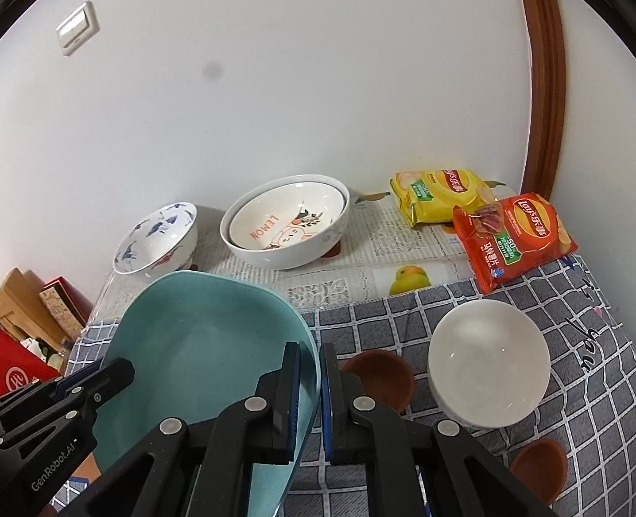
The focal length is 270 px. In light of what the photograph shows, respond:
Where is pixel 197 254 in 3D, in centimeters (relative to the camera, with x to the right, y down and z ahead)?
(-22.5, -1.1, 47.8)

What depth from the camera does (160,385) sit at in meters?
0.143

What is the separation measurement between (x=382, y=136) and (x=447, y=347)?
363 millimetres

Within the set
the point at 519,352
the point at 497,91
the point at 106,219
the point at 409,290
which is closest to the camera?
the point at 519,352

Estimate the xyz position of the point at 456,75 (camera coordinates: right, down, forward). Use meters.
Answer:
(0.243, -0.327, 0.354)

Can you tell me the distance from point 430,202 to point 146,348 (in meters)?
0.388

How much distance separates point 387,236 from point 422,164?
0.184m

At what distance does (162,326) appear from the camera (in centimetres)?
15.6

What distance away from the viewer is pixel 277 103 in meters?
0.389

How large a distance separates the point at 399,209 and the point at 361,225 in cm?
6.9

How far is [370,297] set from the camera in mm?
331

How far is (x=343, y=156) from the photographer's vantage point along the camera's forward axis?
456 mm

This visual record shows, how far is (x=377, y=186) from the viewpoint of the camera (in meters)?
0.493

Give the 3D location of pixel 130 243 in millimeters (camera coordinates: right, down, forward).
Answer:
(-358, -36, 435)

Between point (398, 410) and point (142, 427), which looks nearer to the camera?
point (142, 427)

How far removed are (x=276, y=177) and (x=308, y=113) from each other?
0.131 m

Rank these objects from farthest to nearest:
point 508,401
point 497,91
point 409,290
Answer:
point 497,91, point 409,290, point 508,401

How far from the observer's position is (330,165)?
46.7cm

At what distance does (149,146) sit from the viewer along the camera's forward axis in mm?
401

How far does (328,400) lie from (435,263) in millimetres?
308

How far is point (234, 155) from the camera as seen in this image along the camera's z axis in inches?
17.33

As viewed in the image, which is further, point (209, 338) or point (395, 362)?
point (395, 362)

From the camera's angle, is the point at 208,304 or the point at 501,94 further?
the point at 501,94
